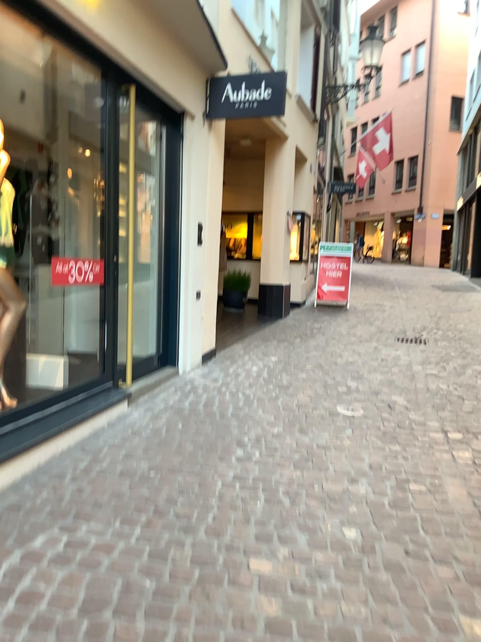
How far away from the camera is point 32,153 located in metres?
3.40

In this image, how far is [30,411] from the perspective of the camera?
290 cm

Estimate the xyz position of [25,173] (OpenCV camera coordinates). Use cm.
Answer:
(-136, -89, 335)

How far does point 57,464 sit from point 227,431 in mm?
1091

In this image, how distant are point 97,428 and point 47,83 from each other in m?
2.32

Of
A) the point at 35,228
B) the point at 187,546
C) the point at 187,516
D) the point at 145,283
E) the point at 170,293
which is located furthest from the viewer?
the point at 170,293

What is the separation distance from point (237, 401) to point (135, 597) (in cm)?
226

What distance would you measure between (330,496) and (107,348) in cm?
193

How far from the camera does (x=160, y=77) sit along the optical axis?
389cm

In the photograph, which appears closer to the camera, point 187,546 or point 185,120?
point 187,546

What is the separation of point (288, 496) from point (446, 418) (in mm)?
1845

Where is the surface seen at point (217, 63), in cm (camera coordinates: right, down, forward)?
(-19, -222, 468)

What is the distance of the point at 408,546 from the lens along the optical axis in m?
2.27

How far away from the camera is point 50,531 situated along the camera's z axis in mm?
2193

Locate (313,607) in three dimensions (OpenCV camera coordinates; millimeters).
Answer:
(258, 1027, 1858)

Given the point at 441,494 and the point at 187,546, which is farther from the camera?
the point at 441,494

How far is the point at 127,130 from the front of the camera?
3768 mm

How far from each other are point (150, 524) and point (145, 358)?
2.32 meters

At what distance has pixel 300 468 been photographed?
2.93 m

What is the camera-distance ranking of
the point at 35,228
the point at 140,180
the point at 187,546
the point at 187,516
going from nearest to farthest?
the point at 187,546
the point at 187,516
the point at 35,228
the point at 140,180

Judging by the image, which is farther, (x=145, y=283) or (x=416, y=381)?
(x=416, y=381)

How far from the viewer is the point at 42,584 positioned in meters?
1.88

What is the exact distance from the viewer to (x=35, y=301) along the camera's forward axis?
352 centimetres
